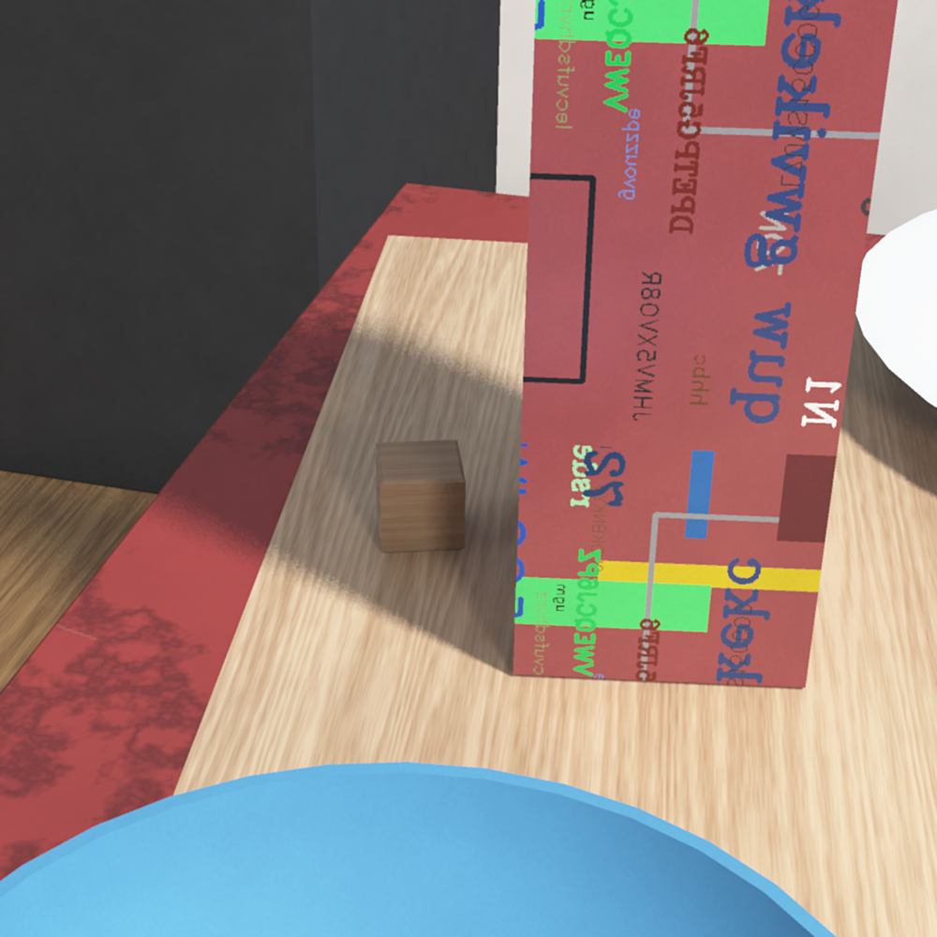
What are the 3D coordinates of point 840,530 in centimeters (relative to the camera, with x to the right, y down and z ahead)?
(9.7, 1.6, 47.0)

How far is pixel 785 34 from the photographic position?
1.100ft

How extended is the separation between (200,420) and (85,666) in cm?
129.7

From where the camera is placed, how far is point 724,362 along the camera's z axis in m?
0.37

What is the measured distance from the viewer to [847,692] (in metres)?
0.41

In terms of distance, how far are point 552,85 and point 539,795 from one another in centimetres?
13.3

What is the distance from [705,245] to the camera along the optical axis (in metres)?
0.36

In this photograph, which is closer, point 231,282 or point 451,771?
point 451,771

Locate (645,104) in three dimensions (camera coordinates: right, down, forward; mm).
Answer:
(34, -69, 343)

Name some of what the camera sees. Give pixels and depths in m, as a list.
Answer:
- cube [420,496]: 0.449 m

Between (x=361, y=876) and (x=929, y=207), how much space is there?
1.966 ft

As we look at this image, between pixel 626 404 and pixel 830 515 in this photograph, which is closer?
pixel 626 404

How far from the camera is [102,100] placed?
155.9 centimetres

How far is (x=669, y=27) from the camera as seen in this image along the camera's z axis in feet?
1.10

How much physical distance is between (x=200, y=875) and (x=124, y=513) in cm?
143.7

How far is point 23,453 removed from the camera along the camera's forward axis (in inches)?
69.66

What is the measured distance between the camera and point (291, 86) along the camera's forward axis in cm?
150.8

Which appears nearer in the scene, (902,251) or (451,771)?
(451,771)
